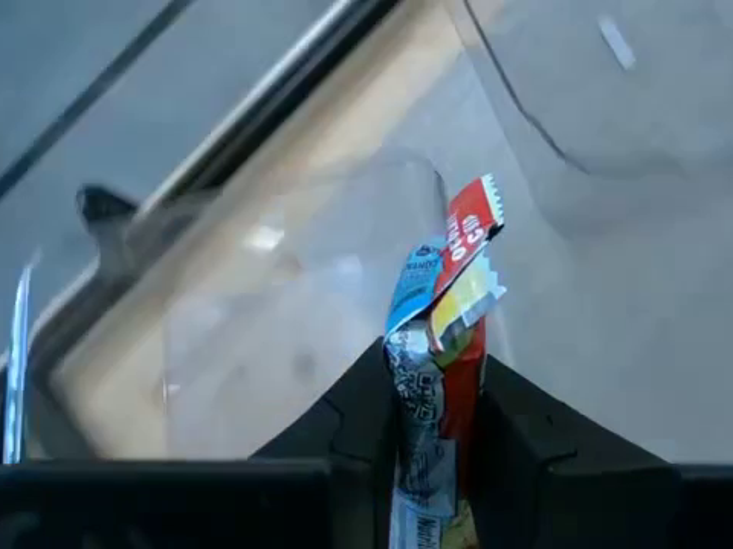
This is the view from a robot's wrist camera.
[INFO] the spot at pixel column 405, row 479 distance to camera: 8 centimeters
[INFO] the spot at pixel column 509, row 90 camera range: 33 centimeters
[INFO] the spot at pixel column 177, row 369 depth value: 34 centimeters
[INFO] the spot at pixel column 582, row 240 depth: 30 centimeters
